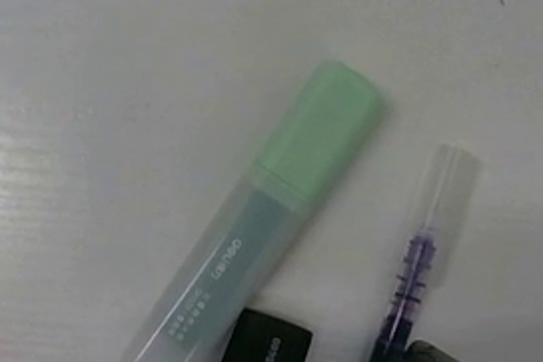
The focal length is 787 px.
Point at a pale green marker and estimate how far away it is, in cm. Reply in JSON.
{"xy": [254, 232], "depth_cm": 23.9}
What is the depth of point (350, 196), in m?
0.25
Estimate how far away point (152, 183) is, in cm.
25.3
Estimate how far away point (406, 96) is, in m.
0.25
